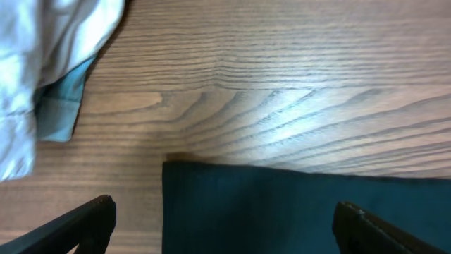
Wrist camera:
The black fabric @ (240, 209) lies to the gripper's right.
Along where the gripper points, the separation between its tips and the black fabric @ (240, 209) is 7.4 centimetres.
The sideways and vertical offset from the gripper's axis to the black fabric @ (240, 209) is 1.3 centimetres right and 7.7 centimetres down.
